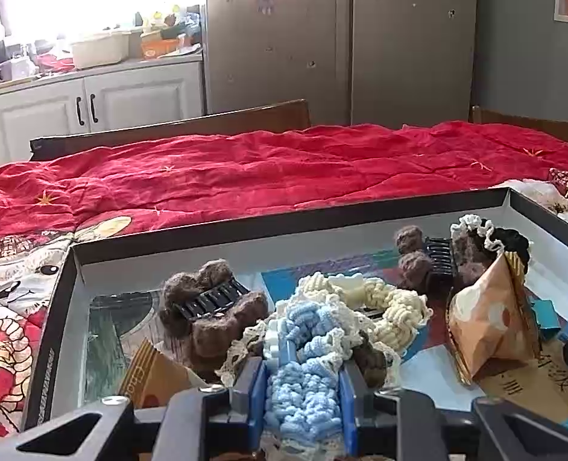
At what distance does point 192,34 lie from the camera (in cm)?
168.5

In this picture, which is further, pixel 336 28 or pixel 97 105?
pixel 97 105

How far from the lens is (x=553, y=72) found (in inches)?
44.50

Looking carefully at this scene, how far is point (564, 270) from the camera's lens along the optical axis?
0.879 feet

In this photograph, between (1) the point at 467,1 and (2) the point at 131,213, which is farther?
(1) the point at 467,1

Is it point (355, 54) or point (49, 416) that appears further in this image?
point (355, 54)

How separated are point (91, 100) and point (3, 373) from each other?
63.04 inches

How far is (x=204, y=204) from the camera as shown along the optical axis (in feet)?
1.297

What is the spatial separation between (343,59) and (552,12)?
2.269 feet

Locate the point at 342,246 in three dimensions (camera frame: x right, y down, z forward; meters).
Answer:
(0.038, 0.010, 0.291)

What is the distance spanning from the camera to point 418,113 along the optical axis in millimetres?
1465

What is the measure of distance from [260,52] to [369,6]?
37.9 centimetres

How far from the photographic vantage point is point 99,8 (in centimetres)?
181.7

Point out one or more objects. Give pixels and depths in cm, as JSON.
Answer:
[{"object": "blue crocheted scrunchie", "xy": [303, 379], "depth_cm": 13.7}, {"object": "orange snack packet", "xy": [490, 319], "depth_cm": 18.3}, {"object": "shallow black tray", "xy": [56, 325], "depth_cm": 19.5}, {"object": "cream scrunchie", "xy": [384, 301], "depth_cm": 22.9}]

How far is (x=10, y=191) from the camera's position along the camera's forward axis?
43.7 cm

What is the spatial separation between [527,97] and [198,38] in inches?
49.65

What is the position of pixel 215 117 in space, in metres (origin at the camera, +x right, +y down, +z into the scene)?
(-0.114, -0.189, 0.726)

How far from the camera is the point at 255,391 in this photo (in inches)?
4.65
